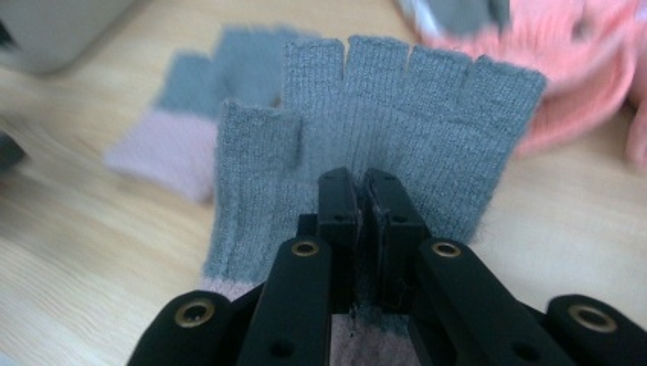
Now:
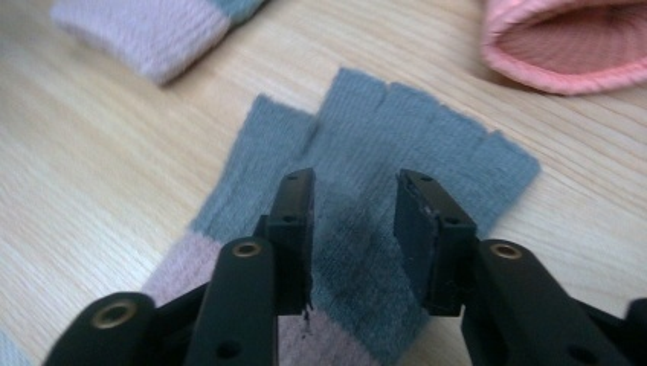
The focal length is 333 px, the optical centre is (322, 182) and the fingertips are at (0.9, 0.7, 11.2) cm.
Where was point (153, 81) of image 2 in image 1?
[196, 201]
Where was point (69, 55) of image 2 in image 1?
[117, 190]
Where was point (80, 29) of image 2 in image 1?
[129, 171]
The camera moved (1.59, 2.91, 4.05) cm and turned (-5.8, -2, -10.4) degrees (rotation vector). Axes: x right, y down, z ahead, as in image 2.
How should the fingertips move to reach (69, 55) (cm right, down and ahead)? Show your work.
Match in image 1: (117, 190)
Lens distortion: small
Corrected for the turn = (117, 190) rotated by (5.8, 2, 10.4) degrees = (136, 121)
Shift in x = 136 - 69 = 67 px
Pixels from centre = 136 - 322 = -186 px
Depth = (focal length * move right - pixels from centre * move ahead) / shift = (333 * 1.59 - (-186) * 4.05) / 67 = (529.47 - (-753.3)) / 67 = 1282.77 / 67 = 19.1 cm
Right of the camera: about -14.7 cm
Down from the camera: about -7.4 cm
Offset = (right, down, depth) - fingertips = (-14.7, -7.4, 19.1) - (0.9, 0.7, 11.2) = (-15.6, -8.1, 7.9) cm
Would the fingertips close on that exact spot? no
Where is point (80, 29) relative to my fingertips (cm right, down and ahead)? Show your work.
Match in image 1: (129, 171)
Lens distortion: small
Corrected for the turn = (129, 171) rotated by (5.8, 2, 10.4) degrees = (150, 104)
Shift in y = 104 - 29 = 75 px
Pixels from centre = 104 - 182 = -78 px
Depth = (focal length * move down - pixels from centre * move ahead) / shift = (333 * 2.91 - (-78) * 4.05) / 75 = (969.03 - (-315.9)) / 75 = 1284.93 / 75 = 17.1 cm
Right of the camera: about -12.6 cm
Down from the camera: about -8.0 cm
Offset = (right, down, depth) - fingertips = (-12.6, -8.0, 17.1) - (0.9, 0.7, 11.2) = (-13.5, -8.7, 5.9) cm
Would the fingertips close on that exact spot? no
